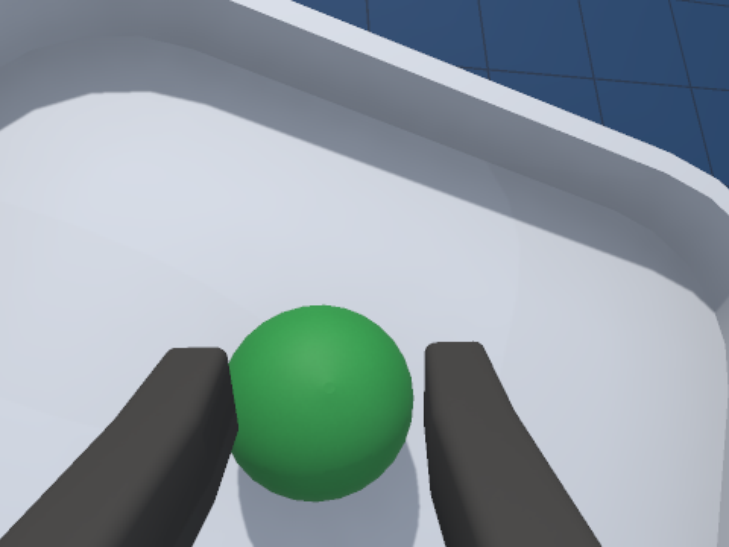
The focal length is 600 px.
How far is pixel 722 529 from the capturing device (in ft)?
0.497

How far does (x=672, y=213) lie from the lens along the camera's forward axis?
16.7 centimetres

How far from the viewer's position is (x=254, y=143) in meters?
0.165

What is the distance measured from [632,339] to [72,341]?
144 mm

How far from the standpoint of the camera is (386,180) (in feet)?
0.551

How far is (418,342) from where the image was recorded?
0.155 metres

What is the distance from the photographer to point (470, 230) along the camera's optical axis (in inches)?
6.60

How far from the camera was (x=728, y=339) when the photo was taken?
169 mm

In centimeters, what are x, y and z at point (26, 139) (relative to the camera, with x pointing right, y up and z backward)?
(-8.3, 3.3, -15.5)

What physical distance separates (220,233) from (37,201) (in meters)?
0.043

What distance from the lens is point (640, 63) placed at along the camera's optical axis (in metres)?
0.202

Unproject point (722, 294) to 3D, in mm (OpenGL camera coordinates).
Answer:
(105, -6, -169)

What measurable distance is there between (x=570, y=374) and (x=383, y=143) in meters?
0.083
